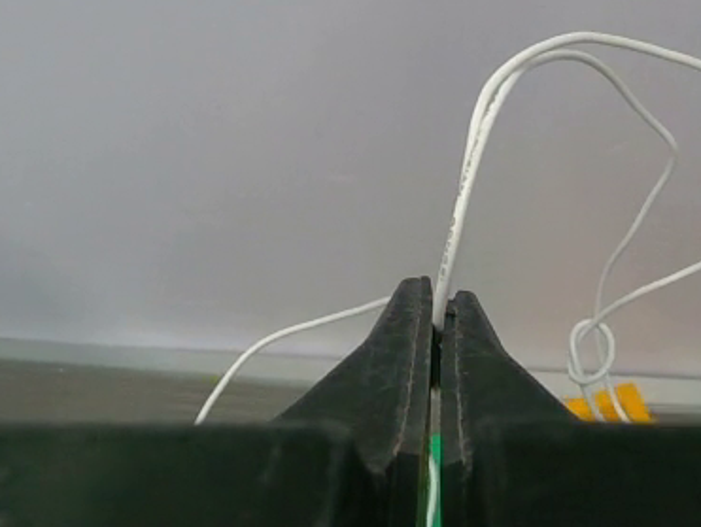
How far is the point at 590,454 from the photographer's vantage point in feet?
0.110

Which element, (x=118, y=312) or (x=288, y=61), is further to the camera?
(x=118, y=312)

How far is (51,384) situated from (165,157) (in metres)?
0.305

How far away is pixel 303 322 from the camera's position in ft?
1.999

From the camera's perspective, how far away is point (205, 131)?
462 millimetres

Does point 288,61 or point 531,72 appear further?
point 288,61

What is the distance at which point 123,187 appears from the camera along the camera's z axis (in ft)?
1.732

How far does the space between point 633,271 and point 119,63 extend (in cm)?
33.3

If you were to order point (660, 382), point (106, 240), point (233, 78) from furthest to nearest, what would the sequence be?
point (106, 240) > point (660, 382) > point (233, 78)

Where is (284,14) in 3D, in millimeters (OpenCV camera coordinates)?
(-33, -127, 376)

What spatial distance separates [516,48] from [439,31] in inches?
1.54

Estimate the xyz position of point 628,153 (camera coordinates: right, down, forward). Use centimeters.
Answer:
(15.0, -5.9, 38.2)

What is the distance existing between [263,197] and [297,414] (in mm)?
417

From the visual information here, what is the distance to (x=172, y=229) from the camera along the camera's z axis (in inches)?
21.83

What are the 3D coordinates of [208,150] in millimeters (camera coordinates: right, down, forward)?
(-87, -71, 474)

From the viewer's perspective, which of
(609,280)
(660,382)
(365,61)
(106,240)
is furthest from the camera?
(106,240)

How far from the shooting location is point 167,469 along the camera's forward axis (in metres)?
0.035

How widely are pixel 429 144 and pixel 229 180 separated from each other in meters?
0.144

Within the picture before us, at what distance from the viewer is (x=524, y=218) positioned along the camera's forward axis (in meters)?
0.443

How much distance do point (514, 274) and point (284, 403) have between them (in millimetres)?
223

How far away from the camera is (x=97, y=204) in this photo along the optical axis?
1.815 ft

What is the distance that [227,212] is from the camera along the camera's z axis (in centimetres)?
52.0

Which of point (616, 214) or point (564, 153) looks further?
point (616, 214)
